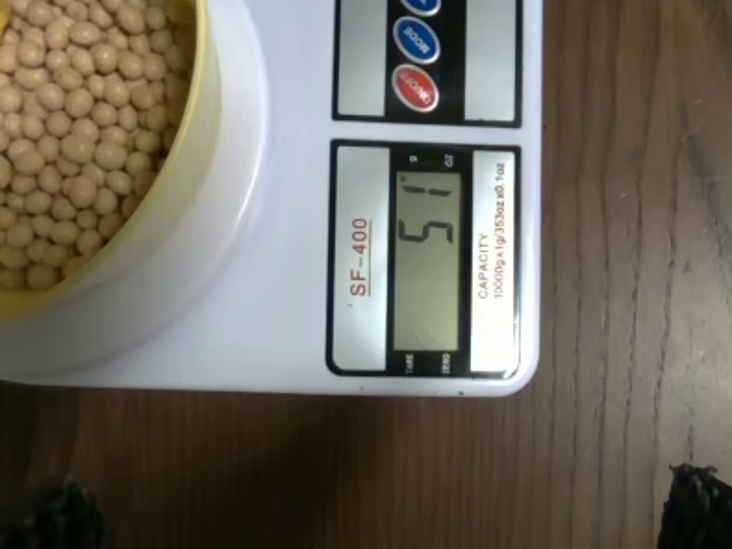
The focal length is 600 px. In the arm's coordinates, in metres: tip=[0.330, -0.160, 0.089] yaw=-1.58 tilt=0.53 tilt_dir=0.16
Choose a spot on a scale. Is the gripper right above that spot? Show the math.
Scale: at (340, 277)
Going straight down, the gripper lands at: (411, 426)
Error right in the image ≈ -0.019 m
Error up in the image ≈ 0.045 m
Image right, in the arm's axes = (cos(yaw), sin(yaw)) = (cos(-1.58), sin(-1.58)) = (-0.009, -1.000)
Image up, in the arm's axes = (-sin(yaw), cos(yaw)) = (1.000, -0.009)
Move = error right · image right + error up · image up = -0.019 · (-0.009, -1.000) + 0.045 · (1.000, -0.009) = (0.045, 0.019) m
New position = tip + move = (0.330, -0.160) + (0.045, 0.019) = (0.375, -0.141) m
Length of the move = √(0.045² + 0.019²) = 0.049 m
Lined up (within 0.02 m)? 0.049 ≥ 0.02, so no
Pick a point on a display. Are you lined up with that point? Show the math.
Display: at (427, 190)
Going straight down, the gripper lands at: (411, 426)
Error right in the image ≈ 0.005 m
Error up in the image ≈ 0.070 m
Image right, in the arm's axes = (cos(yaw), sin(yaw)) = (cos(-1.58), sin(-1.58)) = (-0.009, -1.000)
Image up, in the arm's axes = (-sin(yaw), cos(yaw)) = (1.000, -0.009)
Move = error right · image right + error up · image up = 0.005 · (-0.009, -1.000) + 0.070 · (1.000, -0.009) = (0.070, -0.006) m
New position = tip + move = (0.330, -0.160) + (0.070, -0.006) = (0.400, -0.166) m
Length of the move = √(0.070² + (-0.006)²) = 0.070 m
Lined up (within 0.02 m)? 0.070 ≥ 0.02, so no
